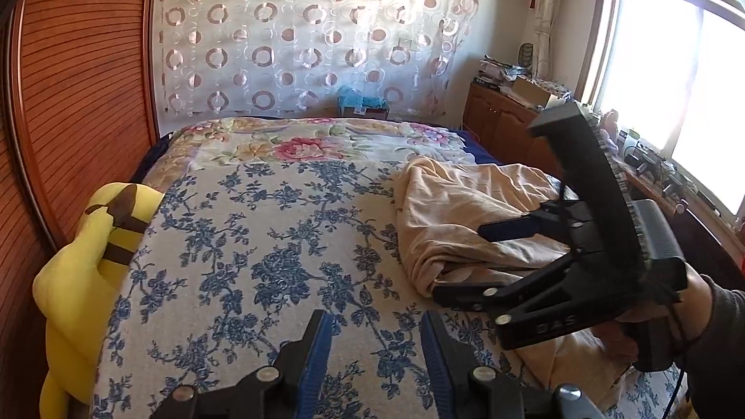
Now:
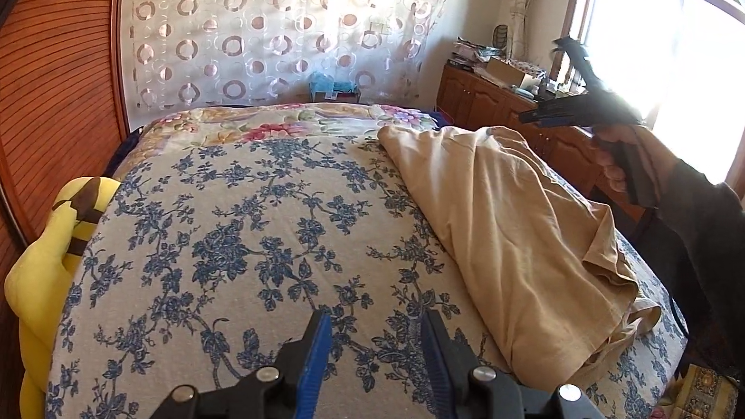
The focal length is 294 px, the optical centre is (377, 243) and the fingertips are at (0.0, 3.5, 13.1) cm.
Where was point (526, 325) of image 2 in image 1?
[564, 357]
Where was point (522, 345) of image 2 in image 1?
[559, 374]
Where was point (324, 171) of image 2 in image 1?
[373, 197]
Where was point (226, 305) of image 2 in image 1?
[291, 328]
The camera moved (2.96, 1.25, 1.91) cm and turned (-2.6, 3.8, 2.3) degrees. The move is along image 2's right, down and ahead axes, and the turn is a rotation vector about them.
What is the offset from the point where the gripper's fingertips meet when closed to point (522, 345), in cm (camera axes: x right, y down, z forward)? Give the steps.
In image 1: (559, 374)
Lens distortion: too large to triangulate
Depth by eye ~ 16.3 cm
Right of the camera ~ 9.2 cm
Down from the camera ~ 6.5 cm
Offset = (right, down, depth) - fingertips = (9.2, 6.5, 16.3) - (0.0, 3.5, 13.1) = (9.2, 3.0, 3.2) cm
If I closed now, would that point be between the fingertips? no
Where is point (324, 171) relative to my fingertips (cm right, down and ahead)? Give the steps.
In image 1: (373, 197)
Lens distortion: too large to triangulate
Depth by eye ~ 31.5 cm
Right of the camera ~ -5.9 cm
Down from the camera ~ -8.1 cm
Offset = (right, down, depth) - fingertips = (-5.9, -8.1, 31.5) - (0.0, 3.5, 13.1) = (-5.9, -11.6, 18.4) cm
If I closed now, would that point be between the fingertips? no
